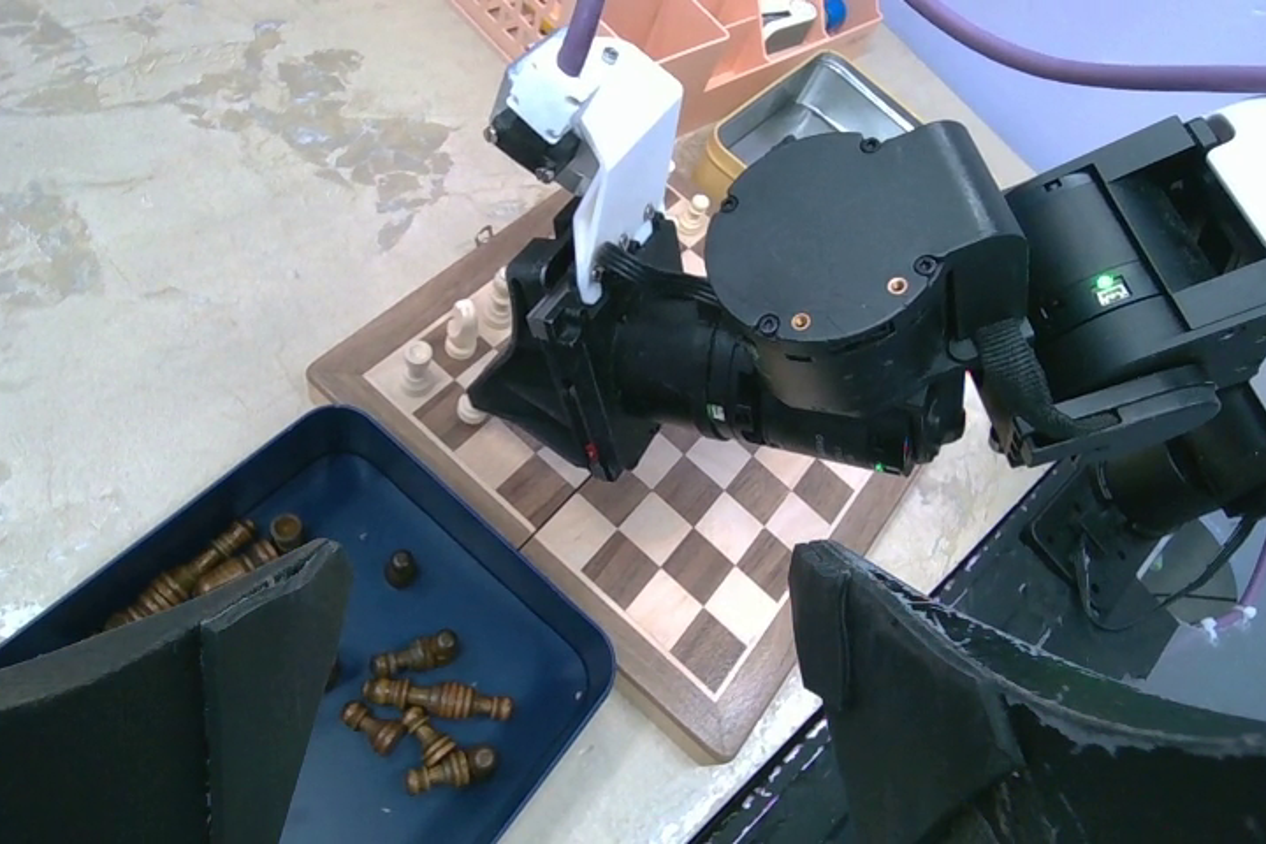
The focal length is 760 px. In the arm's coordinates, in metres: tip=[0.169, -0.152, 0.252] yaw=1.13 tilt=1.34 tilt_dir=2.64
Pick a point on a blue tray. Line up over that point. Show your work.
Blue tray: at (334, 473)
Spot straight below the gripper: (459, 721)
Error right in the picture: about -0.074 m
Error up in the picture: about 0.115 m
Picture right, in the arm's axes = (cos(yaw), sin(yaw)) = (cos(1.13), sin(1.13)) = (0.427, 0.904)
Picture up, in the arm's axes = (-sin(yaw), cos(yaw)) = (-0.904, 0.427)
Move = error right * picture right + error up * picture up = -0.074 * (0.427, 0.904) + 0.115 * (-0.904, 0.427) = (-0.136, -0.018) m
Goal = tip + move = (0.169, -0.152) + (-0.136, -0.018) = (0.033, -0.170) m
Distance to move = sqrt((-0.136)^2 + (-0.018)^2) = 0.137 m
Lined up before the move (within 0.02 m)? 0.137 >= 0.02, so no
